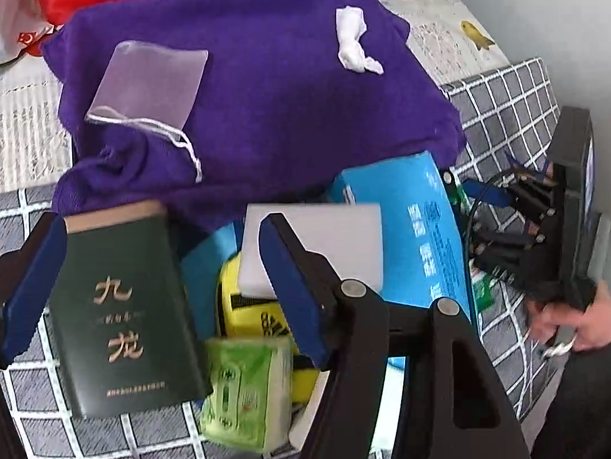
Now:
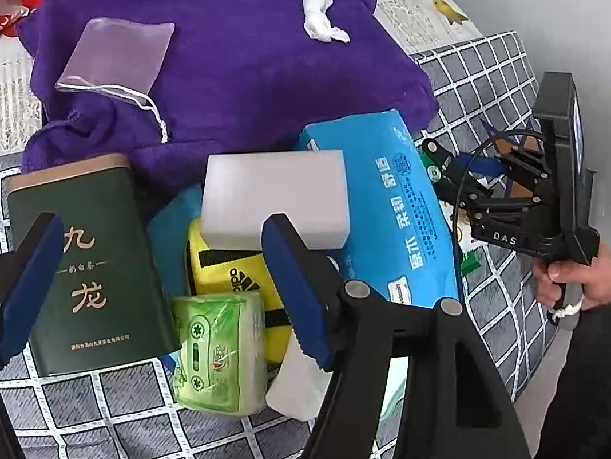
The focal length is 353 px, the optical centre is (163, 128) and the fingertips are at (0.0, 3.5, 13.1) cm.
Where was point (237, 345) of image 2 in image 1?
[266, 389]
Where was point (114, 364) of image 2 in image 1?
[148, 409]
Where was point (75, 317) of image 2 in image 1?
[111, 365]
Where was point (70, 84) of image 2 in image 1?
[101, 116]
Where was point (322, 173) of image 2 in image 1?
[360, 228]
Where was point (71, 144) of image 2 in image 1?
[103, 182]
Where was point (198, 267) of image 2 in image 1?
[230, 310]
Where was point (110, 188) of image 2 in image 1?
[146, 237]
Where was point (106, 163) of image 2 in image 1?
[142, 210]
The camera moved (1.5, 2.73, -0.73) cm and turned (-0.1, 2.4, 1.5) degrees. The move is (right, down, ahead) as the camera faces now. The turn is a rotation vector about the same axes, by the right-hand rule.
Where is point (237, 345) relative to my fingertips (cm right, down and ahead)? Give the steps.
In image 1: (266, 389)
Lens distortion: too large to triangulate
Estimated depth ~ 15.8 cm
Right of the camera ~ 3.9 cm
Down from the camera ~ 11.5 cm
Offset = (right, down, depth) - fingertips = (3.9, 11.5, 15.8) - (0.0, 3.5, 13.1) = (3.9, 8.0, 2.7) cm
Would the fingertips close on that exact spot? no
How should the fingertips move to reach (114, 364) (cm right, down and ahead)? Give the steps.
In image 1: (148, 409)
Lens distortion: too large to triangulate
Estimated depth ~ 14.8 cm
Right of the camera ~ -2.5 cm
Down from the camera ~ 11.9 cm
Offset = (right, down, depth) - fingertips = (-2.5, 11.9, 14.8) - (0.0, 3.5, 13.1) = (-2.5, 8.4, 1.7) cm
Would the fingertips close on that exact spot? no
